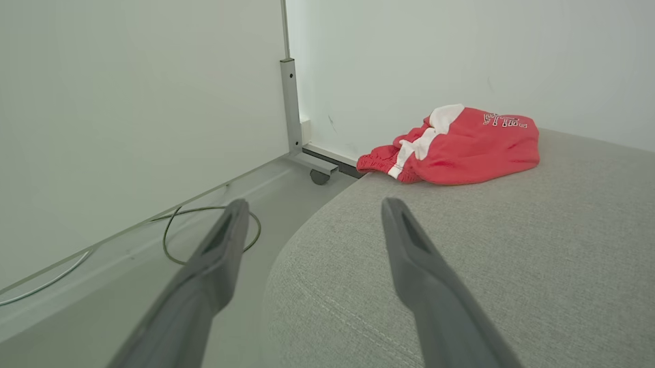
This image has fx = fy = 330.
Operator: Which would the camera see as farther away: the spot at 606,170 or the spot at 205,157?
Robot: the spot at 205,157
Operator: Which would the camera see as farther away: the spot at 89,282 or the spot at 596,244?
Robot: the spot at 89,282
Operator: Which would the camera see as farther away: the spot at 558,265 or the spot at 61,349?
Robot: the spot at 61,349
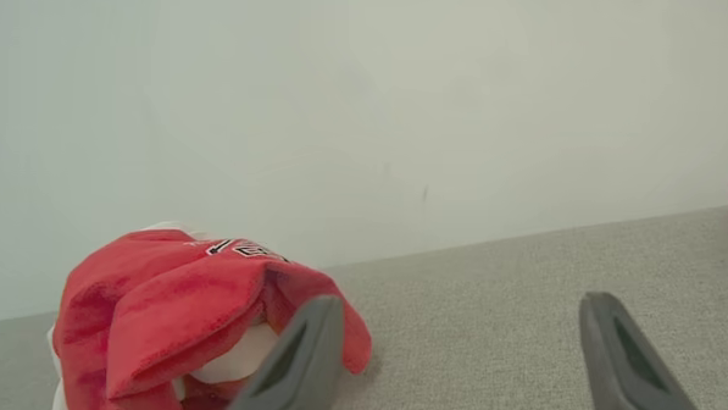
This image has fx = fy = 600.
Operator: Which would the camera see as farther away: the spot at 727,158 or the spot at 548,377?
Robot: the spot at 727,158
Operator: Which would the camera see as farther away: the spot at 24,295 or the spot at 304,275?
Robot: the spot at 24,295
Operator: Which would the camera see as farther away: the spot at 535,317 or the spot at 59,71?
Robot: the spot at 59,71
